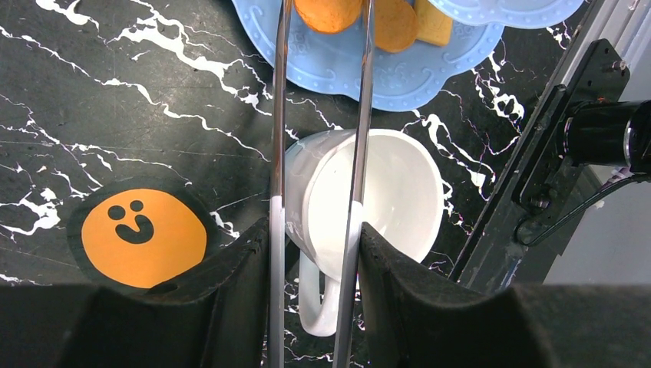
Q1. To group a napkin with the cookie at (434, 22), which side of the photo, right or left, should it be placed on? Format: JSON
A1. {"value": "right"}

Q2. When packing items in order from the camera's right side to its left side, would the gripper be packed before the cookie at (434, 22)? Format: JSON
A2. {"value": "no"}

